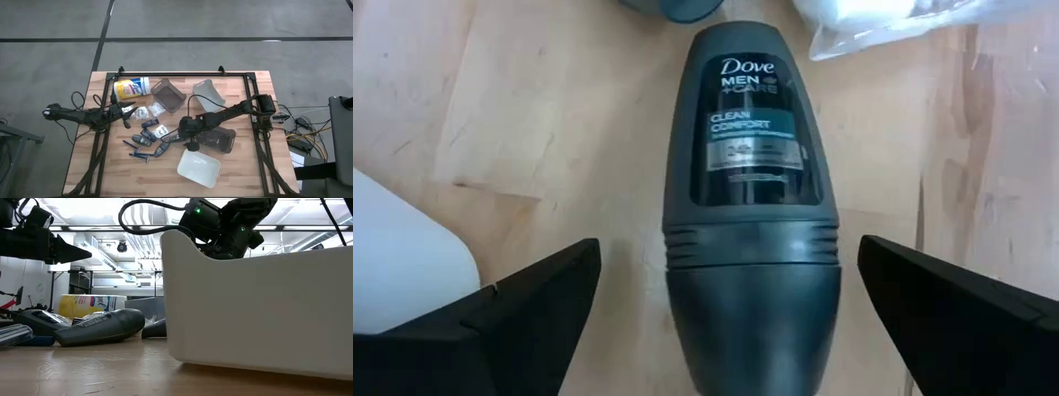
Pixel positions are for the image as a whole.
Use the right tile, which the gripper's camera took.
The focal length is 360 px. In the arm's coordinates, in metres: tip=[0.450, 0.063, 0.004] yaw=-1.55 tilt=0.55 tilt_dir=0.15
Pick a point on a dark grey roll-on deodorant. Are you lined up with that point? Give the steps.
Dark grey roll-on deodorant: at (751, 188)
Spot straight below the gripper: (738, 256)
Error right in the picture ≈ 0.003 m
Error up in the picture ≈ 0.016 m
Picture right, in the arm's axes = (cos(yaw), sin(yaw)) = (cos(-1.55), sin(-1.55)) = (0.021, -1.000)
Picture up, in the arm's axes = (-sin(yaw), cos(yaw)) = (1.000, 0.021)
Move = error right × picture right + error up × picture up = 0.003 × (0.021, -1.000) + 0.016 × (1.000, 0.021) = (0.016, -0.003) m
Target = tip + move = (0.450, 0.063) + (0.016, -0.003) = (0.466, 0.060) m
Length of the move = √(0.016² + (-0.003)²) = 0.016 m
Lined up (within 0.02 m)? 0.016 < 0.02, so yes
